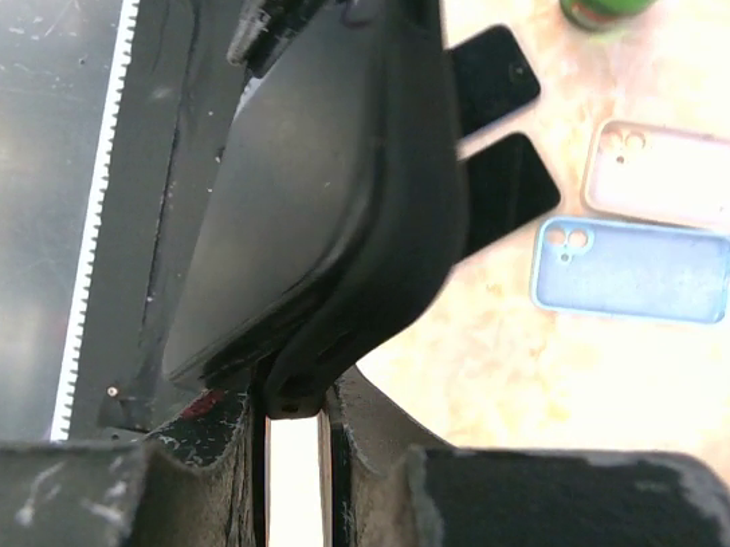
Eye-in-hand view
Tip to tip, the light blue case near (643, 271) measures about 15.3 cm.
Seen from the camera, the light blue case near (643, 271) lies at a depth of 41.9 cm.
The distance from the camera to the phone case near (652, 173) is 41.7 cm.
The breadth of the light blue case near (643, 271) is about 7.5 cm.
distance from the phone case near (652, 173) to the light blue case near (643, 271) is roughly 7.9 cm
